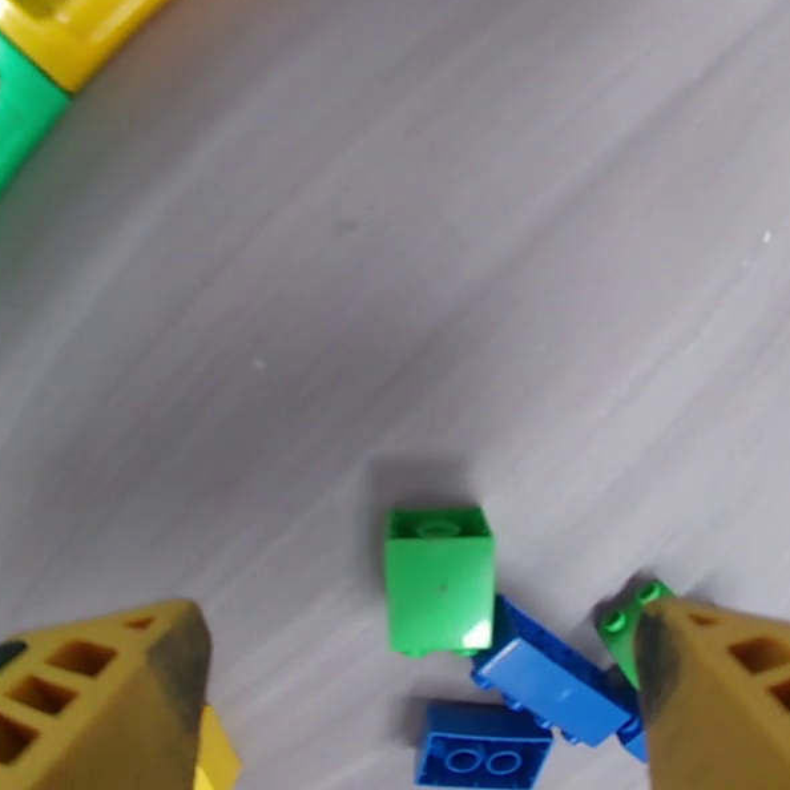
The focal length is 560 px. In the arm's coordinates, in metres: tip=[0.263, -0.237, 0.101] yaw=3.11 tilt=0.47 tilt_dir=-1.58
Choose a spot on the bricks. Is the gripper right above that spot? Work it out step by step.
Bricks: pixel (438, 580)
Where the gripper would land: (417, 538)
Gap right in the picture ≈ 0.006 m
Gap up in the picture ≈ -0.013 m
Picture right, in the arm's axes = (cos(yaw), sin(yaw)) = (cos(3.11), sin(3.11)) = (-1.000, 0.032)
Picture up, in the arm's axes = (-sin(yaw), cos(yaw)) = (-0.032, -1.000)
Move = gap right × picture right + gap up × picture up = 0.006 × (-1.000, 0.032) + (-0.013) × (-0.032, -1.000) = (-0.006, 0.013) m
Target = tip + move = (0.263, -0.237) + (-0.006, 0.013) = (0.257, -0.224) m
Distance to move = √((-0.006)² + 0.013²) = 0.014 m
Lined up (within 0.02 m)? 0.014 < 0.02, so yes
